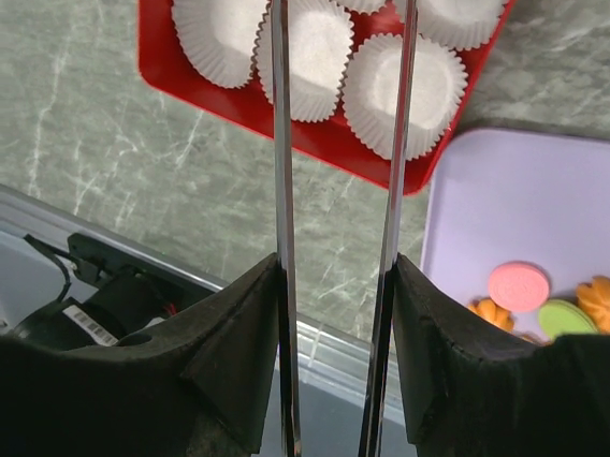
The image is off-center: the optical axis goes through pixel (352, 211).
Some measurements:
How far is the orange flower cookie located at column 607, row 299 from the closed-fingertip point along each camera axis (x right, y down, z forward)? Report x, y, z in metres, measured from the fingertips.
=> [0.188, 0.044, 0.149]
